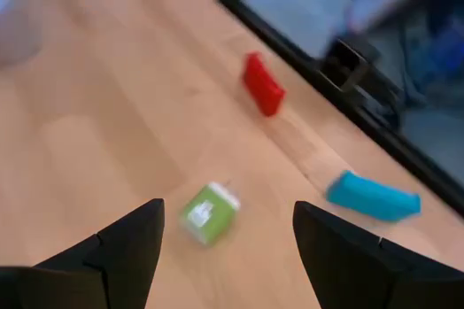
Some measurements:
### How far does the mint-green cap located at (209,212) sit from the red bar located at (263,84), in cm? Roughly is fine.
15 cm.

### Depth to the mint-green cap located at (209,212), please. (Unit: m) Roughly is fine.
0.22 m.

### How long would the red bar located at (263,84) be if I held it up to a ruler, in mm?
68 mm.

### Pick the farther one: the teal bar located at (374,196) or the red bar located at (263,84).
The red bar.

